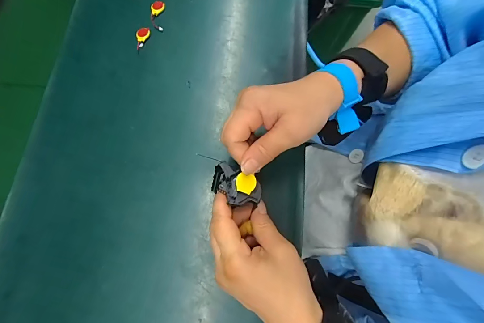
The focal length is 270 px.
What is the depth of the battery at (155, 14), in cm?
40.6
